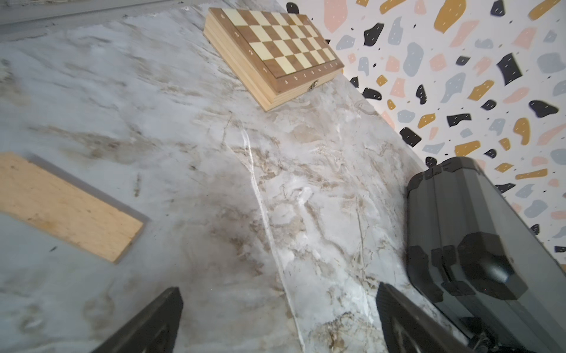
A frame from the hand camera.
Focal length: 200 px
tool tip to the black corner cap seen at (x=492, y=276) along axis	0.08 m
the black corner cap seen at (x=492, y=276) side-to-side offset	right by 0.22 m
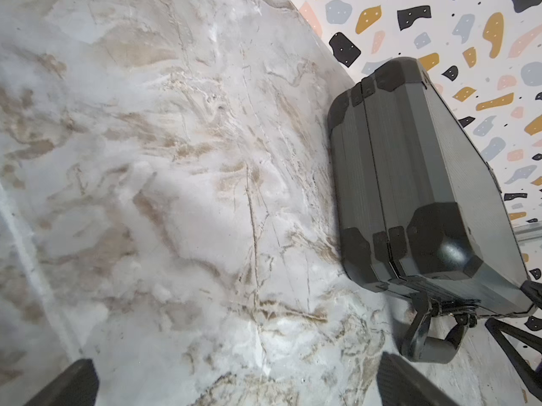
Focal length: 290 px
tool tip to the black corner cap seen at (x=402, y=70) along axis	0.24 m
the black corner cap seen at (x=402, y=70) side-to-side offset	right by 0.16 m
